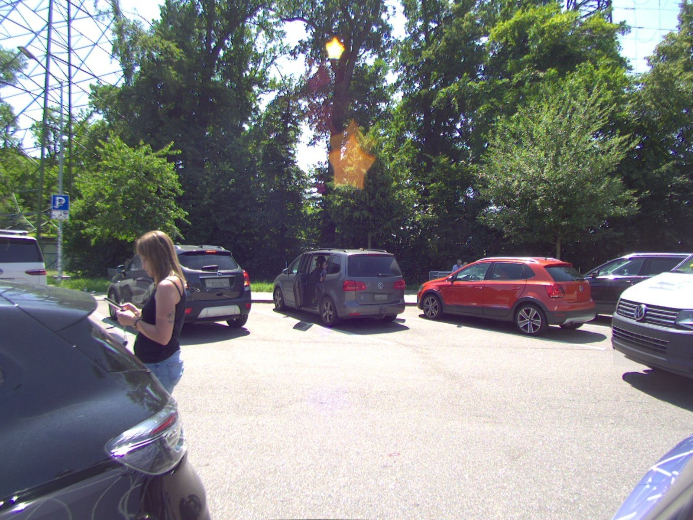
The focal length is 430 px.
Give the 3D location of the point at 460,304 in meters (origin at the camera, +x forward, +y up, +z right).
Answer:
(9.85, -0.97, 2.54)

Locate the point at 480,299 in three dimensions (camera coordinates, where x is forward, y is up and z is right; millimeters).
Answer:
(9436, -819, 2868)

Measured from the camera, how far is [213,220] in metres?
25.8

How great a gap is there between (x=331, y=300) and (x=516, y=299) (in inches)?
147

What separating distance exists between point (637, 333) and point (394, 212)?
13.1 m

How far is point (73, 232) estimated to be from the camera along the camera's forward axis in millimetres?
31269

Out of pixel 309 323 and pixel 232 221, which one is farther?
pixel 232 221

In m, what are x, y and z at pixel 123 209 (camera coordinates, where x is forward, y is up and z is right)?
(16.52, 1.94, -8.86)

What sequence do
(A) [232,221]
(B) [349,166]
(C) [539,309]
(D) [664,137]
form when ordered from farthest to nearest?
(A) [232,221] → (D) [664,137] → (B) [349,166] → (C) [539,309]

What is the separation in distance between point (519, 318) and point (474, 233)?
16.5 metres

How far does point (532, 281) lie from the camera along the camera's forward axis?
8590mm

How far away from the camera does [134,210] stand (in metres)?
17.7

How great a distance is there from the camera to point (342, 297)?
8.86 metres

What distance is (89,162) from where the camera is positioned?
28.6m

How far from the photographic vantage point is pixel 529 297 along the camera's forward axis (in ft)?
28.0

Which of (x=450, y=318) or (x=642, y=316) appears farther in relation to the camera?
(x=450, y=318)

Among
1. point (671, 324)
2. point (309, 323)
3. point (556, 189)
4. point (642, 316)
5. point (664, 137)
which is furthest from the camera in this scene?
point (664, 137)

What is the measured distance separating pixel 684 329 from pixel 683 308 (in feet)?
0.71

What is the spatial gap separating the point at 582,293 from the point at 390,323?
3714 mm

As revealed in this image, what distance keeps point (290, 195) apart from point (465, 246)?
39.0ft

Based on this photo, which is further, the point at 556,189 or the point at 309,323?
the point at 556,189

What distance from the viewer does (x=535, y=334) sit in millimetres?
8444

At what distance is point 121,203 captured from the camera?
17.5 m
